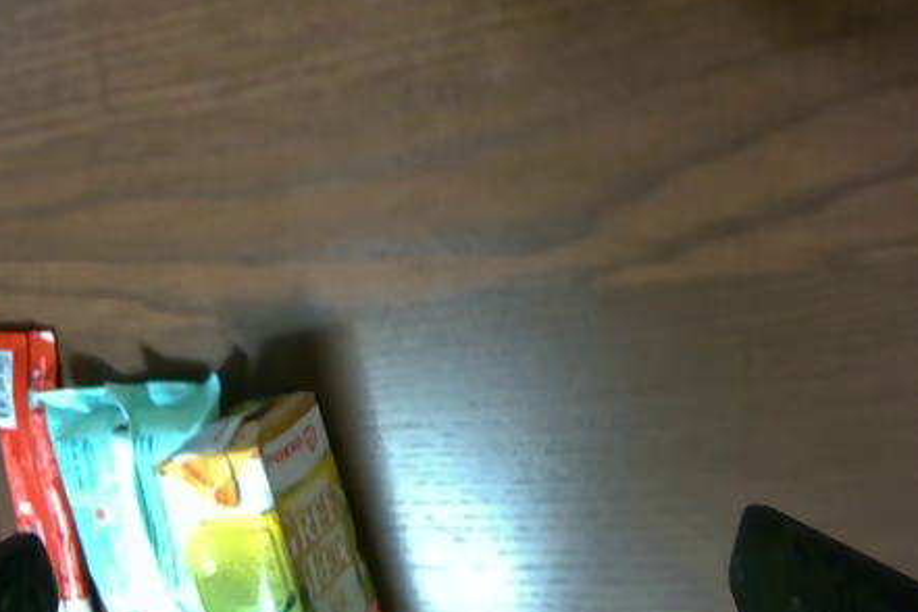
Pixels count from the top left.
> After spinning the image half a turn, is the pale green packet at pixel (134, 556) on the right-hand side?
yes
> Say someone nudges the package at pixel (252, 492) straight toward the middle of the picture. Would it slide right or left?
right
